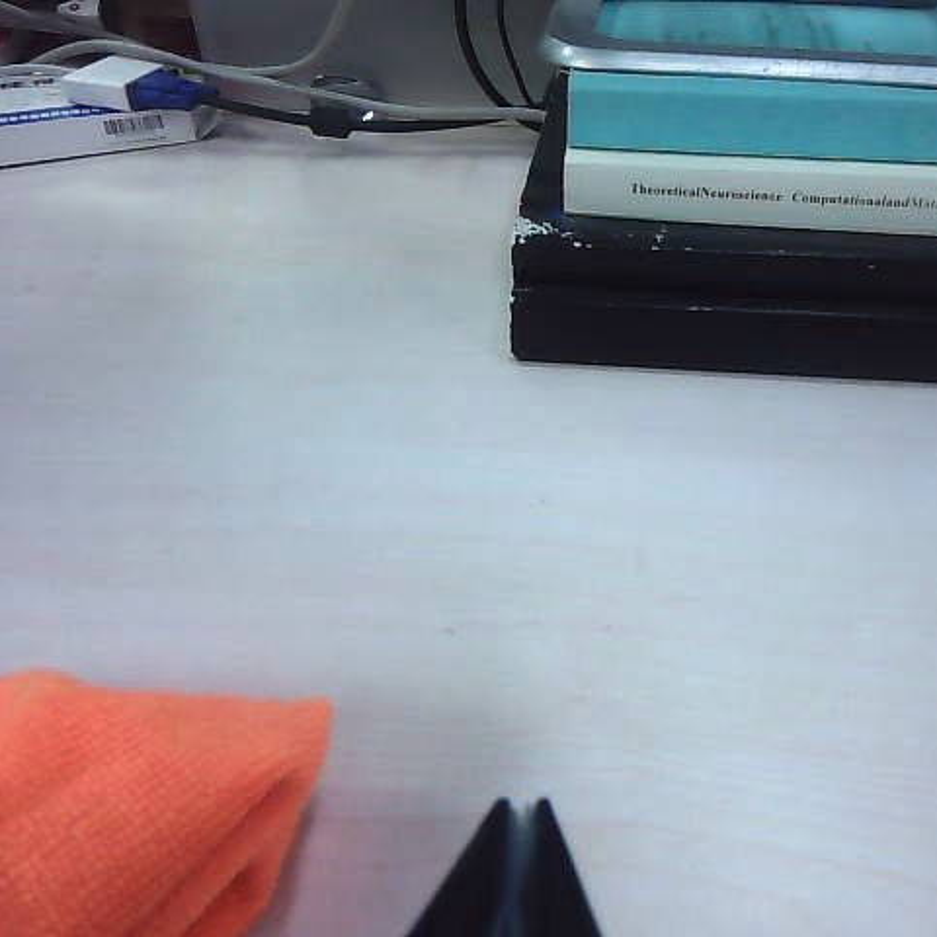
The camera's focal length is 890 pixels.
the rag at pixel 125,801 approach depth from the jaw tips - 4 cm.
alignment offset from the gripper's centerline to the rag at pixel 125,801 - 8 cm left / 5 cm down.
